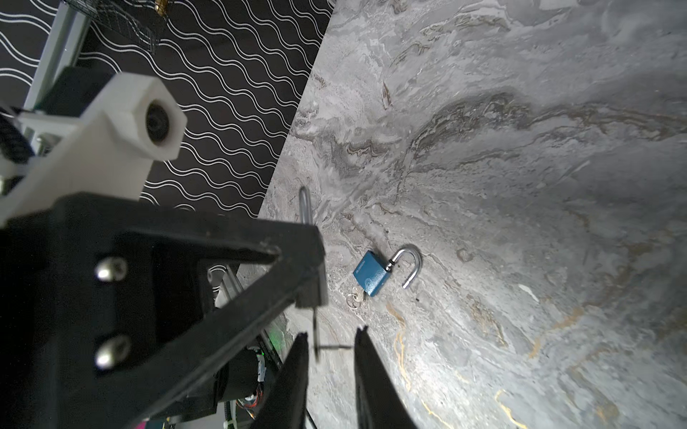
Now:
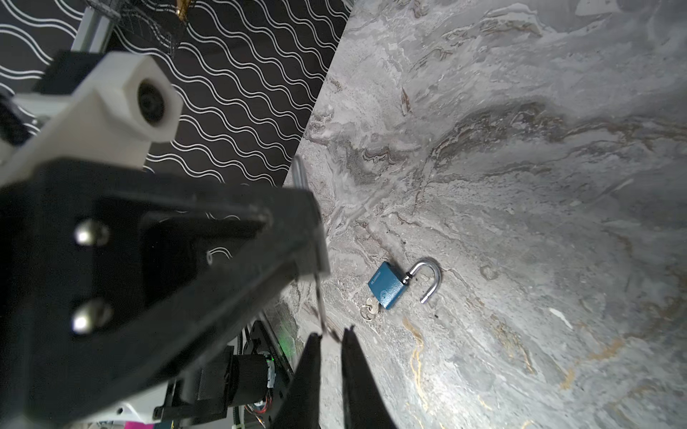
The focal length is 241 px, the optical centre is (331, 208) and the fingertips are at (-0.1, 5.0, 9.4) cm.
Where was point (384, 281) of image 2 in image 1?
[368, 269]
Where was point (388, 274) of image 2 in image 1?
[372, 262]
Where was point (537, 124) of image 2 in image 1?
[506, 113]
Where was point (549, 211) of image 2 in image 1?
[517, 194]
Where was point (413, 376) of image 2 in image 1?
[397, 359]
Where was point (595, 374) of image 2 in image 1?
[559, 342]
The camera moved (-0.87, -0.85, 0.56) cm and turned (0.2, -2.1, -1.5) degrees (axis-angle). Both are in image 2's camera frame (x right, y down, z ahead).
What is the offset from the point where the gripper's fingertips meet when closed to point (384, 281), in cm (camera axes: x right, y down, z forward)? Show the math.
Match in image 1: (368, 269)
Lens distortion: small, but non-square pixels can throw off triangulation
Estimated depth ≈ 27.0 cm
Right of the camera ≈ 6.0 cm
Down from the camera ≈ 7.7 cm
Offset = (right, down, depth) − fingertips = (6.0, 7.7, 27.0) − (-0.1, 5.0, 9.4) = (6.1, 2.7, 17.6) cm
Would closing now pinch that exact spot? no
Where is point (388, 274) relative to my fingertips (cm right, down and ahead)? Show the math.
Match in image 1: (372, 262)
Lens distortion: small, but non-square pixels can throw off triangulation
Estimated depth ≈ 26.9 cm
Right of the camera ≈ 6.4 cm
Down from the camera ≈ 6.9 cm
Offset = (right, down, depth) − fingertips = (6.4, 6.9, 26.9) − (-0.1, 5.0, 9.4) = (6.5, 1.9, 17.5) cm
Would closing now pinch that exact spot? no
